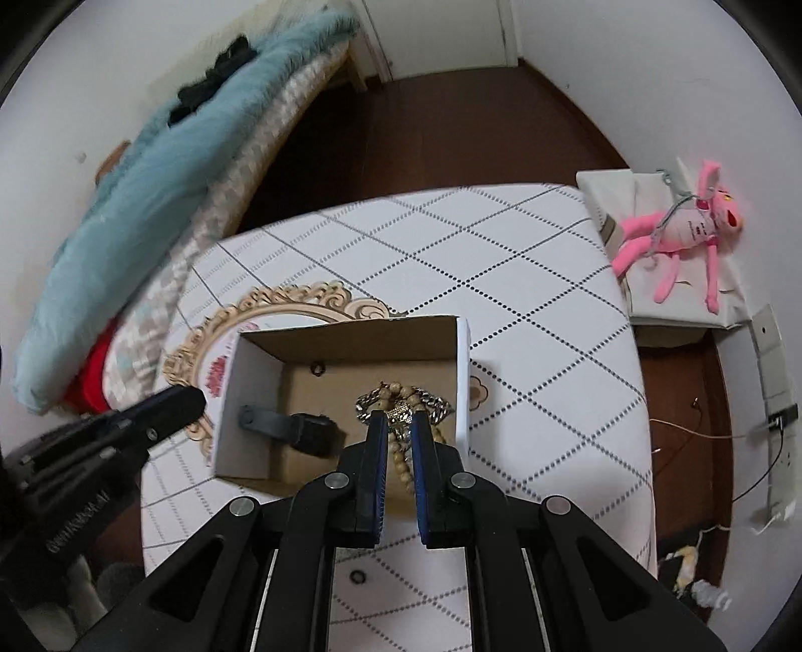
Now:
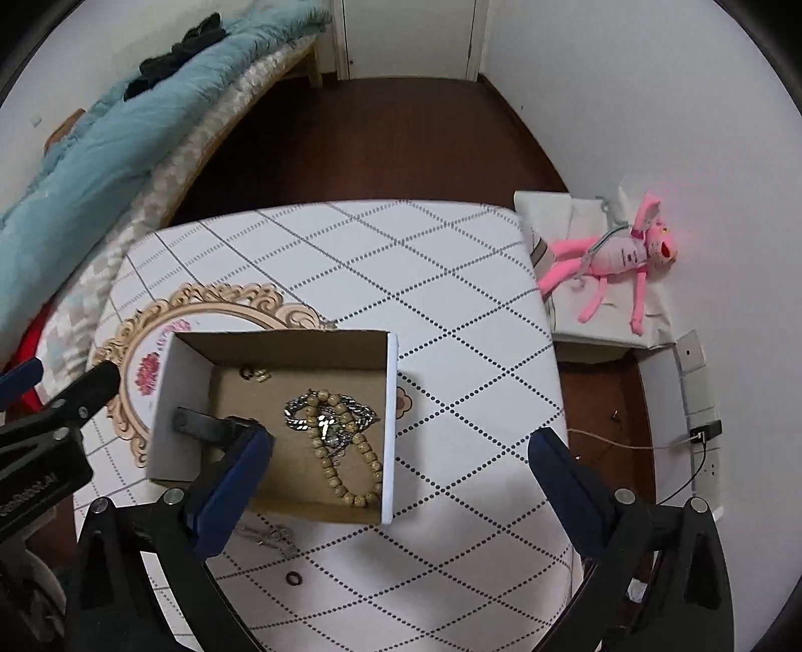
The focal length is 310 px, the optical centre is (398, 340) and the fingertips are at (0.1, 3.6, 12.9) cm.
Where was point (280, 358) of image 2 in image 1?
[350, 352]
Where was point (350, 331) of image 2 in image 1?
[418, 318]
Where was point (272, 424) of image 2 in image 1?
[343, 419]
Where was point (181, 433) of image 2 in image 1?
[248, 430]
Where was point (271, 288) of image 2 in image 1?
[338, 285]
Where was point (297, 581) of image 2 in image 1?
[361, 580]
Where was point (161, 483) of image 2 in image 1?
[231, 481]
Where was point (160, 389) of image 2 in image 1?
[226, 389]
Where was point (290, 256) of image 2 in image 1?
[355, 252]
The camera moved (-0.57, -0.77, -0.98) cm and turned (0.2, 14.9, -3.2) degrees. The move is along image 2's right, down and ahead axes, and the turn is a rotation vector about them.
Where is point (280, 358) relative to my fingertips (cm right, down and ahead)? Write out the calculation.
Same point in image 1: (350, 352)
Lens distortion: too large to triangulate
Depth ≈ 24.0 cm
Right of the camera ≈ -9.7 cm
Down from the camera ≈ 1.5 cm
Offset = (right, down, depth) - fingertips = (-9.7, 1.5, 24.0) - (0.1, 3.6, 12.9) = (-9.8, -2.1, 11.1) cm
Would the fingertips close on that exact spot? no
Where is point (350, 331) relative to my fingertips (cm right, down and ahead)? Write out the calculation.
Same point in image 1: (418, 318)
Lens distortion: small
Corrected for the turn = (418, 318) rotated by (-0.2, -14.9, 3.2) degrees = (338, 318)
Shift in y = 318 - 331 = -13 px
Pixels from centre = 318 - 340 = -22 px
Depth = (focal length × move down - pixels from centre × move ahead) / shift = (310 × (-0.77) - (-22) × (-0.98)) / (-13) = (-238.7 - 21.56) / (-13) = -260.26 / (-13) = 20.0 cm
Right of the camera = (x - centre x) × depth / focal length = (350 - 398) × 20.0 / 310 = -3.1 cm
Down from the camera = (y - centre y) × depth / focal length = (331 - 340) × 20.0 / 310 = -0.6 cm
Offset = (right, down, depth) - fingertips = (-3.1, -0.6, 20.0) - (0.1, 3.6, 12.9) = (-3.2, -4.2, 7.1) cm
Would the fingertips close on that exact spot? no
